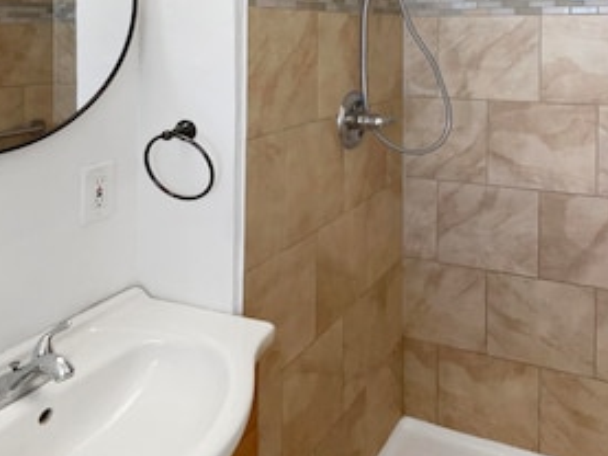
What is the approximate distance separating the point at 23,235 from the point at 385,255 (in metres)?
1.31

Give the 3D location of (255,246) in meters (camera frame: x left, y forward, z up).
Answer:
(0.11, 1.61, -0.04)

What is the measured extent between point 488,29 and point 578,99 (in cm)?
38

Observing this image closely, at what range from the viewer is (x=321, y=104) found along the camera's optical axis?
1.85m

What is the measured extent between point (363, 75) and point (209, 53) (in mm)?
645

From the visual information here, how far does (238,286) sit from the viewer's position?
1563 mm

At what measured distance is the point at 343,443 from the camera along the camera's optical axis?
215 centimetres

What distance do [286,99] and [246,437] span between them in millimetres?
798

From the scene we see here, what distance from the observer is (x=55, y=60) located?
137cm

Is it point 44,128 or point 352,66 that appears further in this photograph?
point 352,66

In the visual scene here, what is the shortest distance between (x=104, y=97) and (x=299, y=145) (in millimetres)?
502

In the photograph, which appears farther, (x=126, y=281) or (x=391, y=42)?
(x=391, y=42)

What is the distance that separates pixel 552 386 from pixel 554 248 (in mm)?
491

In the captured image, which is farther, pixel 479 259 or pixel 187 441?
pixel 479 259

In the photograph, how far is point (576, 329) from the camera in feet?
7.44

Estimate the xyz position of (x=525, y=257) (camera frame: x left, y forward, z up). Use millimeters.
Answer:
(-772, 2307, -100)

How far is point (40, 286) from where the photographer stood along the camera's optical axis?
1.41 metres

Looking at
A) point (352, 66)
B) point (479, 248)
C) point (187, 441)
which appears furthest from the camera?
point (479, 248)

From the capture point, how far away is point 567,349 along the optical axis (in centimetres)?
229

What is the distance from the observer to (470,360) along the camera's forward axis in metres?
2.47

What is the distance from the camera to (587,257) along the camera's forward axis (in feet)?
7.25

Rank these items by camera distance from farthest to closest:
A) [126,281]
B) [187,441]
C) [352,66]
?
[352,66] → [126,281] → [187,441]

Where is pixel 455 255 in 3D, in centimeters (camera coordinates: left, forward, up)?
(-55, 243, -10)
